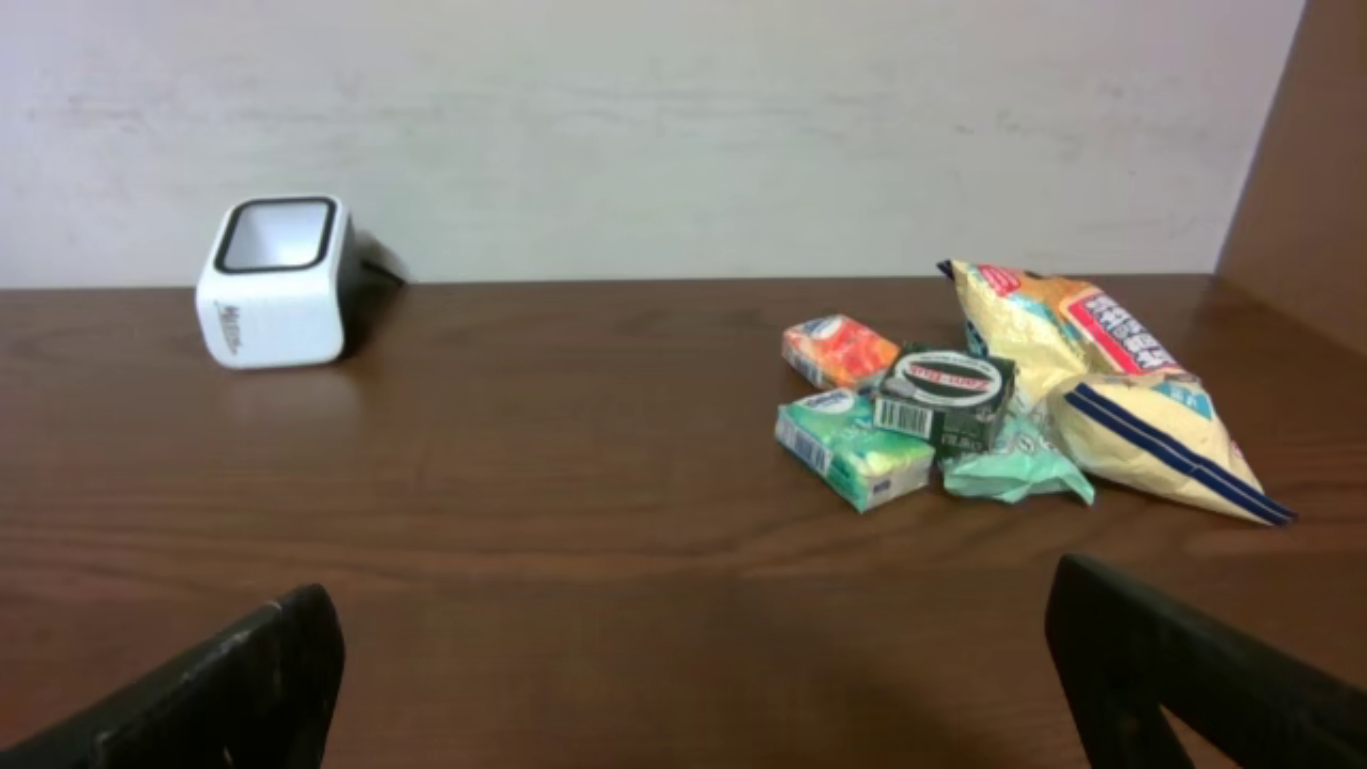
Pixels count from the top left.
Input: What width must the gripper clear to close on the green pack at x=870, y=460, in inches?
Output: 1.6 in
Input: Figure out the length of the yellow chip bag at x=1141, y=434. Measure in inches.
Output: 7.7 in
Input: Quick question, how long is the green pack at x=870, y=460, in inches?
Output: 3.0 in
Input: Looking at this photo, what's the depth of the green pack at x=870, y=460, in inches?
Output: 14.1 in
